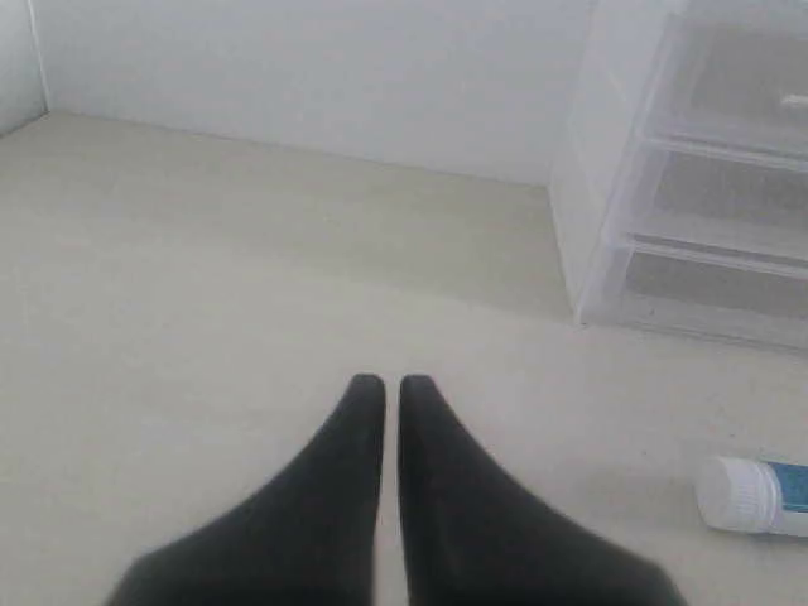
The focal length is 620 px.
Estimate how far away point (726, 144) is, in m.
0.381
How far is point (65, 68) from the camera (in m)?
0.649
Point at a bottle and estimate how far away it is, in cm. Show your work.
Position in the image: (754, 496)
Edges: (749, 532), (754, 461)
Span in pixels = √((754 - 749)² + (532 - 461)²) = 71 px
Physical span ≈ 3.6 cm
Depth = focal length · physical span / span in pixels = 620 · 3.6 / 71 = 31.4 cm
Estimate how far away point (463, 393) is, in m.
0.392
